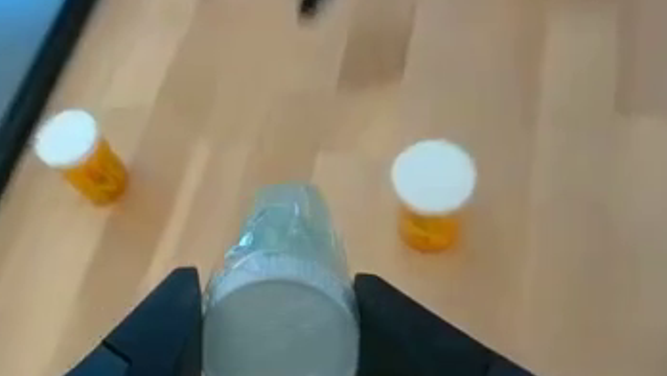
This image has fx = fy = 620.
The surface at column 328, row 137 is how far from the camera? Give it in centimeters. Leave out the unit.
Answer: 45.5
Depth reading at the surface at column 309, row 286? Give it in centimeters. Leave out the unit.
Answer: 9.7
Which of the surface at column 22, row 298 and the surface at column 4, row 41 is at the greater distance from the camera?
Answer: surface at column 4, row 41
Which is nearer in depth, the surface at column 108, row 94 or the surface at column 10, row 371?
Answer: surface at column 10, row 371
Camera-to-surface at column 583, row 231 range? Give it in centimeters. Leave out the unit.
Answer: 40.3
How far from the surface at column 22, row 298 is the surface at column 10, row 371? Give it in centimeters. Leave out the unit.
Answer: 5.3
